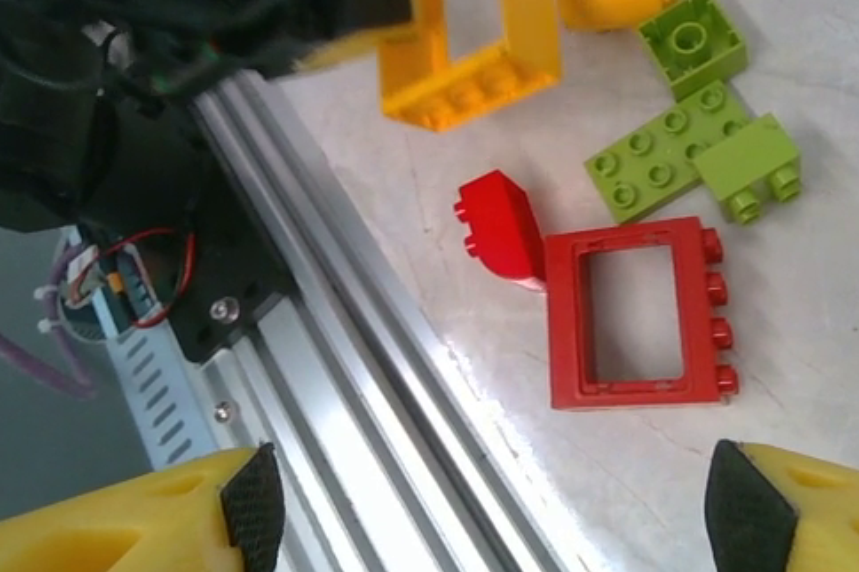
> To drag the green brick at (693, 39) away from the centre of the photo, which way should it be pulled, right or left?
right
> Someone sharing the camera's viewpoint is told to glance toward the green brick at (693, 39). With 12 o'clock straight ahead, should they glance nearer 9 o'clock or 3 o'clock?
3 o'clock
